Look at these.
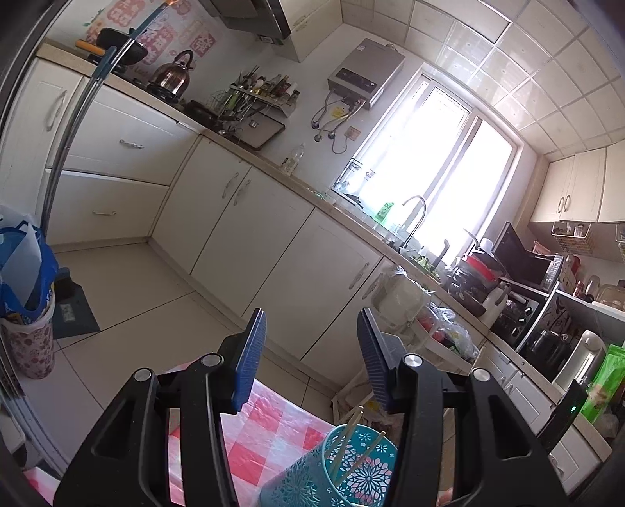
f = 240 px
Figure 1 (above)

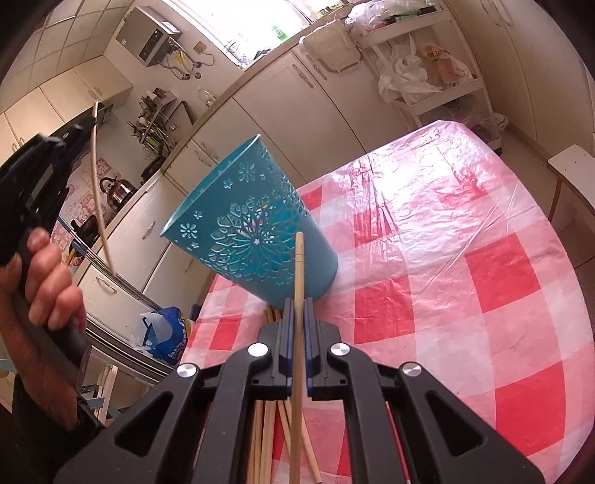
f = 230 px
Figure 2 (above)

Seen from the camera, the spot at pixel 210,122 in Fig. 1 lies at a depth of 50.1 inches.
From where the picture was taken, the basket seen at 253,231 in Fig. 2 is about 7.1 inches away.
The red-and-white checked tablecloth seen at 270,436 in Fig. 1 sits 12.1 inches from the camera.
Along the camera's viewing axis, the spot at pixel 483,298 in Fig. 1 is 46.4 inches out.
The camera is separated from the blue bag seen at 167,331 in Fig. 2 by 27.0 inches.
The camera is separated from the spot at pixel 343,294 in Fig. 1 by 42.5 inches.
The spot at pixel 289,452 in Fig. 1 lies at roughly 11.6 inches from the camera.
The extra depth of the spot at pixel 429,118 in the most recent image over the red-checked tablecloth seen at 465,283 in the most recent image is 20.0 inches.
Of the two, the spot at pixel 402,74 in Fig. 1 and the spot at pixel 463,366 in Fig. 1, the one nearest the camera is the spot at pixel 463,366 in Fig. 1.
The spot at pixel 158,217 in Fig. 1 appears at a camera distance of 47.3 inches.
